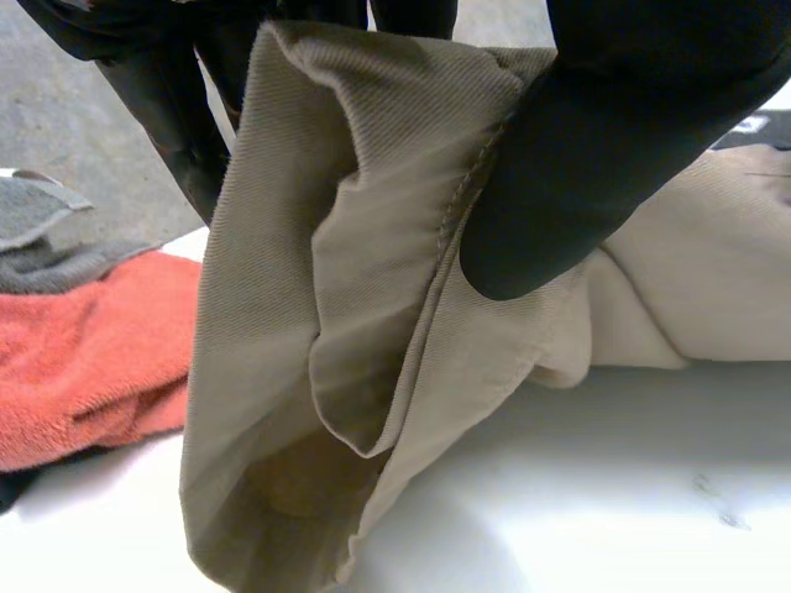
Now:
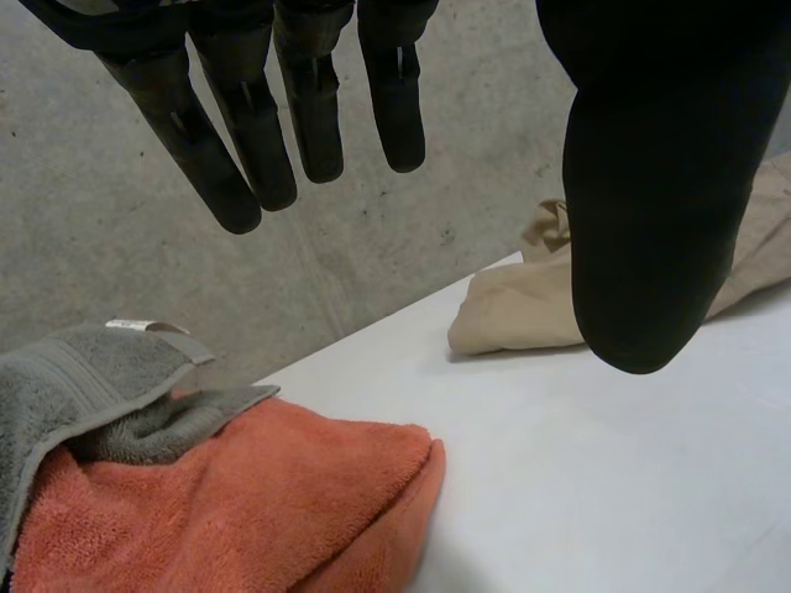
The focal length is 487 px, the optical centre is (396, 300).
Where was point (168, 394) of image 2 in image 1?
[47, 238]
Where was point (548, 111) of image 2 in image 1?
out of view
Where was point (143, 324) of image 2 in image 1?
[9, 171]
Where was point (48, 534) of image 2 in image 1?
out of view
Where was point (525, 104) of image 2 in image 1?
out of view
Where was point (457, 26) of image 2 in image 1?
out of view
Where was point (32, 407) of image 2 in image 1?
out of view
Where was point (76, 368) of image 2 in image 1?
out of view
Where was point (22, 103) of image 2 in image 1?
out of view
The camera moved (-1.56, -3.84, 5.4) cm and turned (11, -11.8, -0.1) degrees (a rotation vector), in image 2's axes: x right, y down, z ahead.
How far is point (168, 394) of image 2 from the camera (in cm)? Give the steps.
Same point in image 1: (47, 238)
Lens distortion: small
Without the rotation = (47, 238) rotated by (-11, 11.8, 0.1) degrees = (182, 333)
Parallax in y = 333 - 394 = -61 px
Pixels from centre = 333 - 300 = 33 px
Depth = (focal length · move down - pixels from centre · move ahead) / parallax = (487 · (-3.84) - 33 · 5.4) / (-61) = (-1870.08 - 178.2) / (-61) = -2048.28 / (-61) = 33.6 cm
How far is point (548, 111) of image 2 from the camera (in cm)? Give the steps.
Same point in image 1: out of view, so can't triangulate
Depth by eye ≈ 79.8 cm
